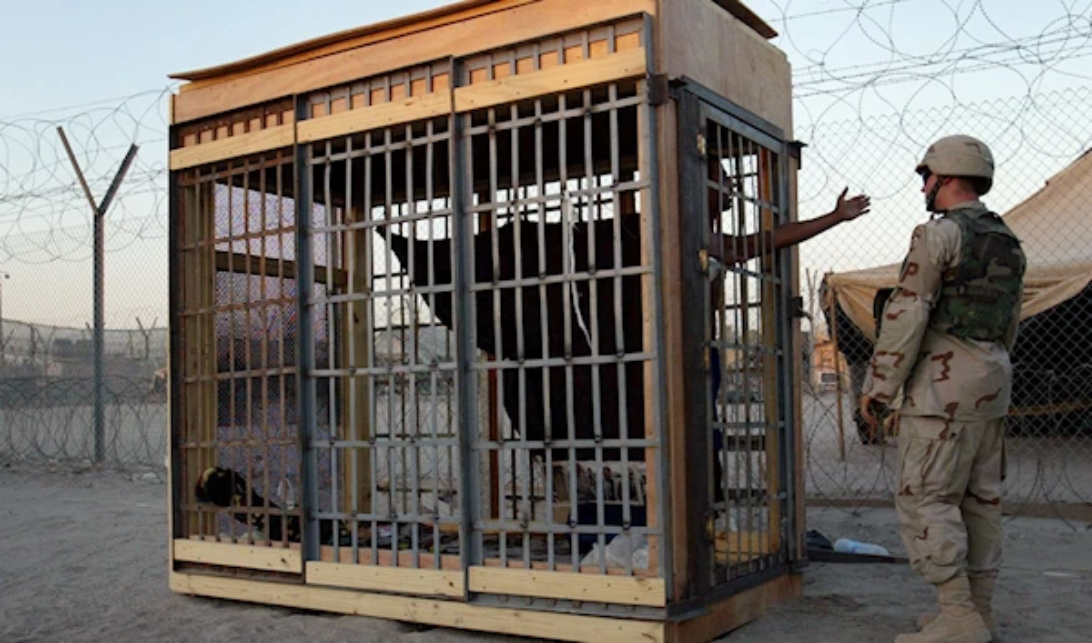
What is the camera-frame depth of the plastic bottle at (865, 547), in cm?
567.6
